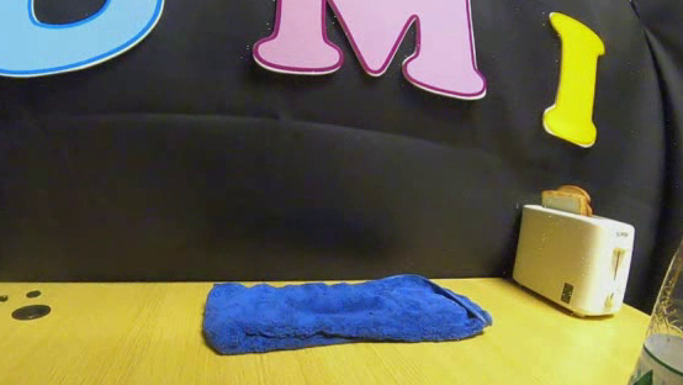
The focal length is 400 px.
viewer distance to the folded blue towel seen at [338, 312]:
43.1 centimeters
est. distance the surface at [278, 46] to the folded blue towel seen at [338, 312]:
37.7 centimeters
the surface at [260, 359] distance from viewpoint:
33.3 centimeters
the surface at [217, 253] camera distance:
53.2 centimeters
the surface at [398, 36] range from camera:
52.2 centimeters
